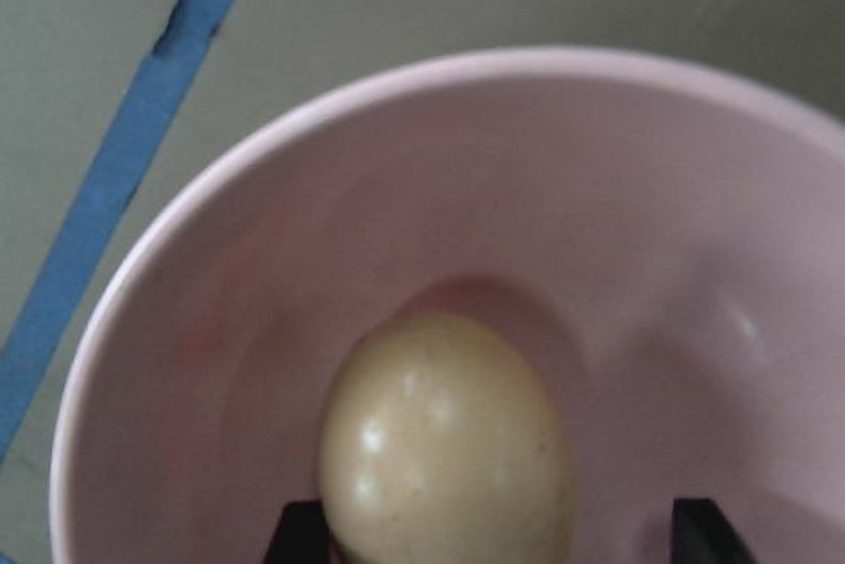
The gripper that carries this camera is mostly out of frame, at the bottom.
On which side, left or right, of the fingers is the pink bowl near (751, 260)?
Right
